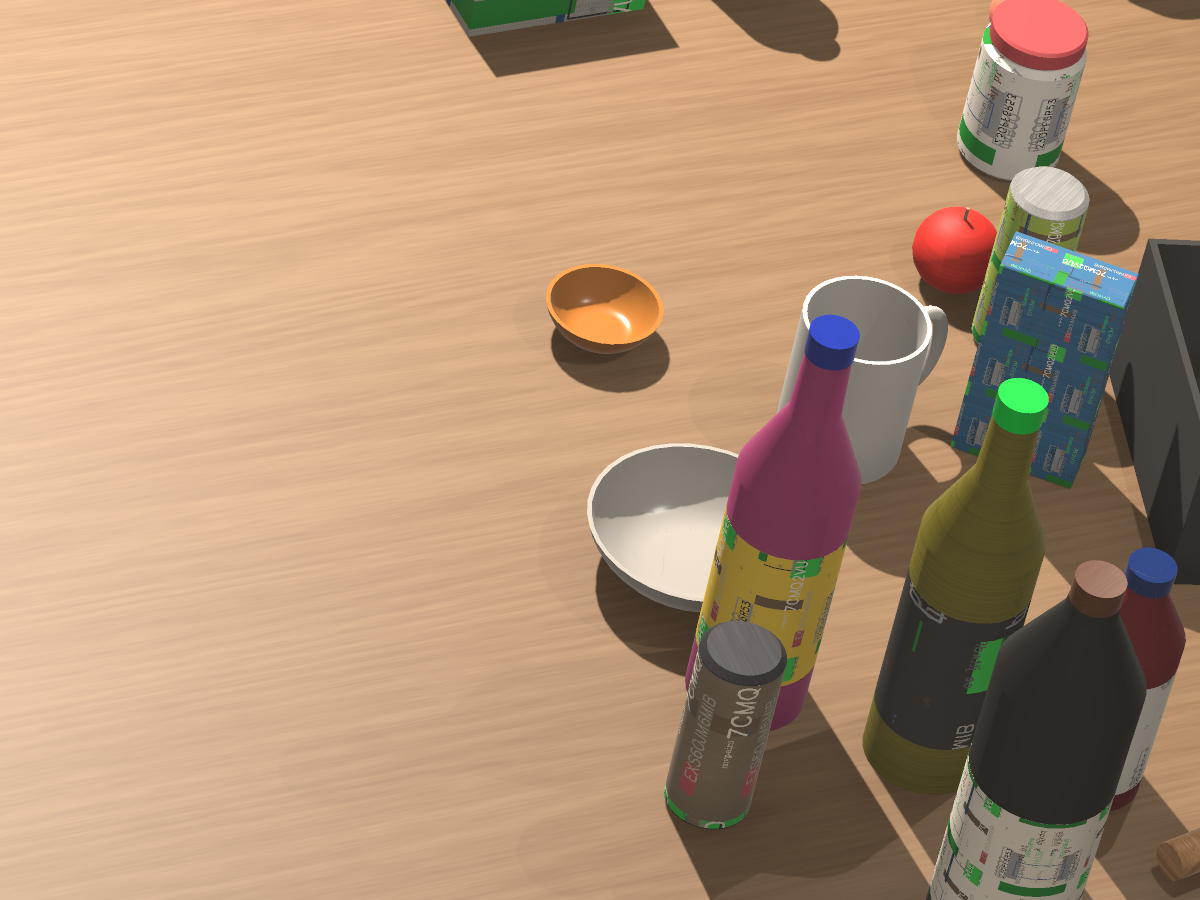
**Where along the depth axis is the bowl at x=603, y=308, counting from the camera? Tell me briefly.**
Looks like 3.72 m.

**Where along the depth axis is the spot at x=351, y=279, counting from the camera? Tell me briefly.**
Looks like 3.71 m.

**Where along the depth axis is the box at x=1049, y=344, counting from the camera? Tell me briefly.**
Looks like 3.60 m.

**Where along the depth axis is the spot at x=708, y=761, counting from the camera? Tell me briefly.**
Looks like 3.35 m.

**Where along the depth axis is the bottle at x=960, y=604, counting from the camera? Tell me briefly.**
Looks like 3.34 m.

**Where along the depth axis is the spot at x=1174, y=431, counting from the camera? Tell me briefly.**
Looks like 3.61 m.

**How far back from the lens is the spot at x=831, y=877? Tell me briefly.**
3.38 m from the camera.

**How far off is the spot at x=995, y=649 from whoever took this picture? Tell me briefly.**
Approximately 3.37 m.

